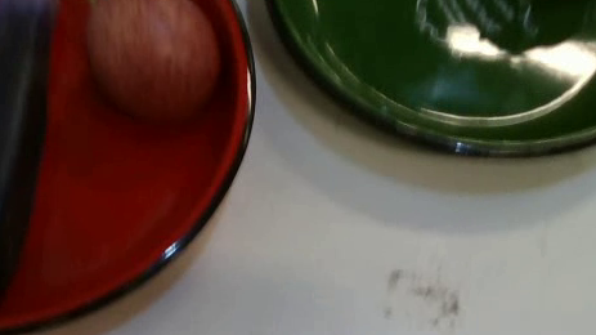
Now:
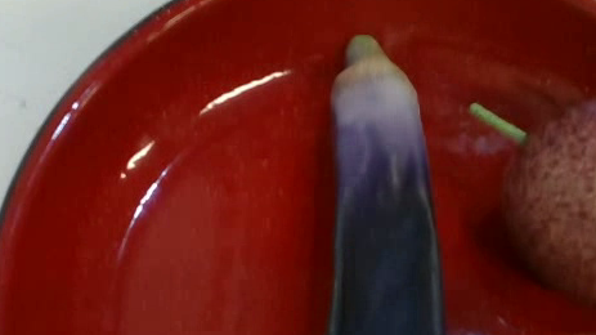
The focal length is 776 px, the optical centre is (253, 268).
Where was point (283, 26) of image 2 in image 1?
out of view
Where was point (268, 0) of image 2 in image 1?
out of view
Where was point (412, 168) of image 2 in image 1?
[30, 19]
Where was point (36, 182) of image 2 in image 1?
out of view
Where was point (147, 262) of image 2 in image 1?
out of view
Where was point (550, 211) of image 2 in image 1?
[94, 40]
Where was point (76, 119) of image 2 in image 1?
out of view
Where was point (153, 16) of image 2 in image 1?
out of view
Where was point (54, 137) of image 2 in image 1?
out of view
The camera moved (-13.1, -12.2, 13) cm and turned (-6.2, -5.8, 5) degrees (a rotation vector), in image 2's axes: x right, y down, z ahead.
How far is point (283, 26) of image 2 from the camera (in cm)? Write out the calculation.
Same point in image 1: out of view, so can't triangulate
Estimated depth ≈ 27.6 cm
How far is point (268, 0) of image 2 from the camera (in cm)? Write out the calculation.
Same point in image 1: out of view, so can't triangulate
Estimated depth ≈ 26.8 cm
